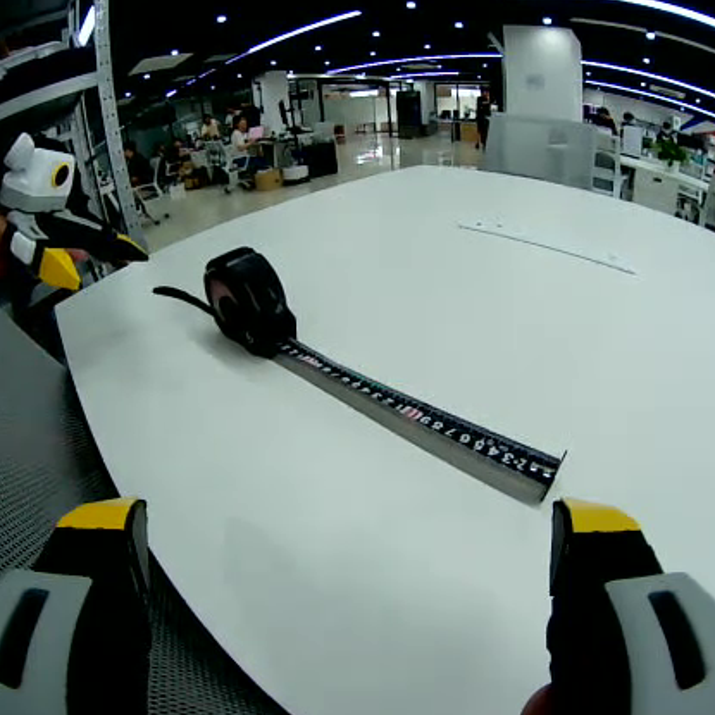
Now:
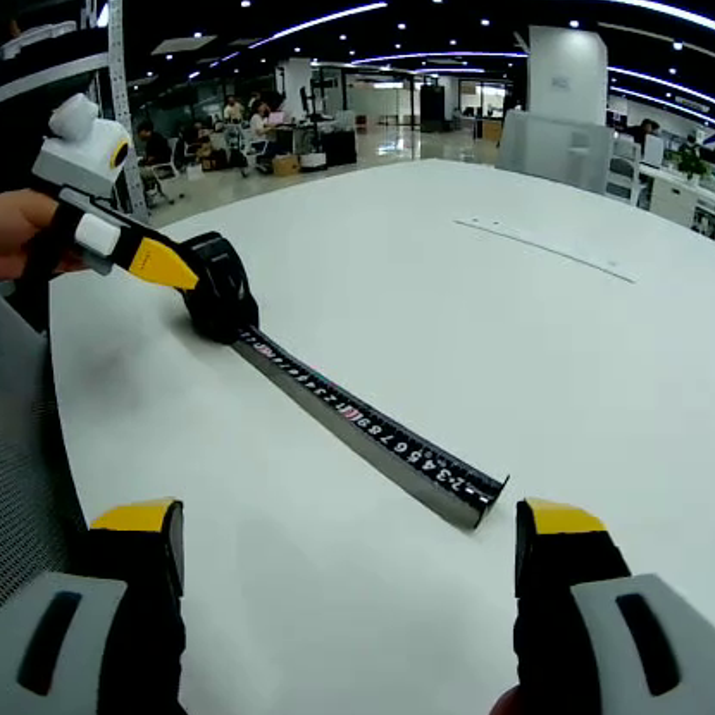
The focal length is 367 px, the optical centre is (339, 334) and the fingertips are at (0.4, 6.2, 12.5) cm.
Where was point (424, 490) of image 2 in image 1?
[491, 473]
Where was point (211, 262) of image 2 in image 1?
[248, 277]
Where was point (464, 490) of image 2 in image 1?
[529, 469]
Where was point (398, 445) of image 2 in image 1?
[462, 436]
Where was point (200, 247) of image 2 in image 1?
[235, 263]
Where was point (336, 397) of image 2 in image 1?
[393, 399]
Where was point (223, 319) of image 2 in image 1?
[260, 334]
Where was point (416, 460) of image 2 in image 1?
[480, 448]
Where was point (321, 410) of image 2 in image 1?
[380, 413]
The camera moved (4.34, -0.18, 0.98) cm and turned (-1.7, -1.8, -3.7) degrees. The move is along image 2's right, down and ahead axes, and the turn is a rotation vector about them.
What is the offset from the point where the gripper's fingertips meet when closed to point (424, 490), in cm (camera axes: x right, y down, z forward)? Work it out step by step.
Same point in image 1: (491, 473)
Lens distortion: too large to triangulate
Estimated depth ≈ 17.9 cm
Right of the camera ≈ 4.5 cm
Down from the camera ≈ 8.3 cm
From the fingertips = (right, down, depth) − fingertips = (4.5, 8.3, 17.9) − (0.4, 6.2, 12.5) = (4.1, 2.1, 5.4) cm
Is that point where the fingertips would close? no
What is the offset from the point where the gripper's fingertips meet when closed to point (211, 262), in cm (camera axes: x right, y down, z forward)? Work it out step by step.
Same point in image 1: (248, 277)
Lens distortion: too large to triangulate
Estimated depth ≈ 28.2 cm
Right of the camera ≈ -10.5 cm
Down from the camera ≈ -5.8 cm
From the fingertips = (right, down, depth) − fingertips = (-10.5, -5.8, 28.2) − (0.4, 6.2, 12.5) = (-10.9, -12.0, 15.7) cm
Is that point where the fingertips would close? no
